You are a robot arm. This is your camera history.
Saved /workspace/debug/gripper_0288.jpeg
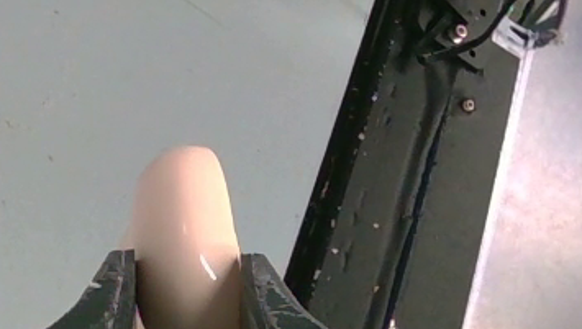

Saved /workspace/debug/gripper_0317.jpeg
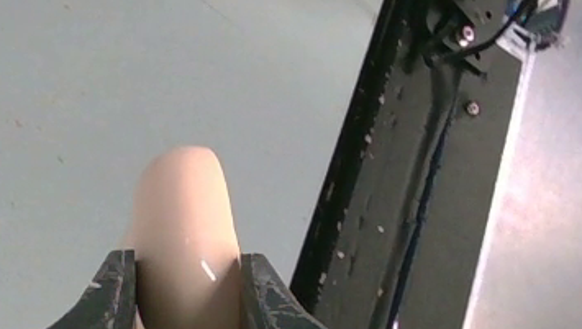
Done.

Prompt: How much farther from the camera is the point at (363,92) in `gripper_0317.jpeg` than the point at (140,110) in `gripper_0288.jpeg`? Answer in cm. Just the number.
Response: 9.6

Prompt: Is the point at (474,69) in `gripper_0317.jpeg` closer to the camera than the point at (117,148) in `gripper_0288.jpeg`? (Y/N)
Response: N.

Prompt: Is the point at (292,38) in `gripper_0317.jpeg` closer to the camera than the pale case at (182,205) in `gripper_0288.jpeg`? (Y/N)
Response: N.

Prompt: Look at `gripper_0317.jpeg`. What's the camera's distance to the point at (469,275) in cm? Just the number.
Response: 51.6

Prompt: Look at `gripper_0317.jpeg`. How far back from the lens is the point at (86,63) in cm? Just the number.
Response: 38.6

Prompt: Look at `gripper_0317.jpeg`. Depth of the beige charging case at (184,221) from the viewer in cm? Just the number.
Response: 14.4

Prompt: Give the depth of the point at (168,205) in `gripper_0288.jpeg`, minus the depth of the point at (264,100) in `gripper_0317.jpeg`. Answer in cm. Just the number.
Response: -30.6

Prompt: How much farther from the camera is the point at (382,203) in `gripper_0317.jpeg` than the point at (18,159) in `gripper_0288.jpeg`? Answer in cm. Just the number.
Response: 11.8

